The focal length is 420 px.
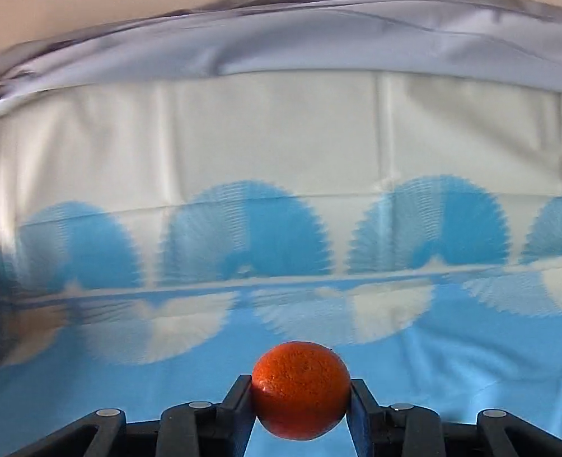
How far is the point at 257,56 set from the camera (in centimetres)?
56.2

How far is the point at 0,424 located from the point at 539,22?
100.0 centimetres

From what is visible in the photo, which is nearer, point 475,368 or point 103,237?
point 475,368

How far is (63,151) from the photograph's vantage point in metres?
0.609

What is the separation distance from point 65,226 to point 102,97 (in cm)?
21.5

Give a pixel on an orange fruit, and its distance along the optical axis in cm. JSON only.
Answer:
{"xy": [301, 390], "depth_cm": 11.7}

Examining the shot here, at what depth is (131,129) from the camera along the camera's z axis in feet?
1.975

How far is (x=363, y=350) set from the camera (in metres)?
0.484

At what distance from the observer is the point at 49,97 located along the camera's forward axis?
0.596 meters

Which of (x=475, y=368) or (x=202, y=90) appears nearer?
(x=475, y=368)

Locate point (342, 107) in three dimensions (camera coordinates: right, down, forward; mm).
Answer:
(86, -176, 584)

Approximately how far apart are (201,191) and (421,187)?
323 mm

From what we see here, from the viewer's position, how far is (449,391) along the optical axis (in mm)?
395

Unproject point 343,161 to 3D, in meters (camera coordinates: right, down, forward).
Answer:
(0.089, -0.098, 0.598)

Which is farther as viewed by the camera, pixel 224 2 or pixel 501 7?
pixel 224 2

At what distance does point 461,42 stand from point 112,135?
0.538m

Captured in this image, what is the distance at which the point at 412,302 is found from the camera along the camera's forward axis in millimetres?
553

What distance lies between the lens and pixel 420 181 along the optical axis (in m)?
0.594
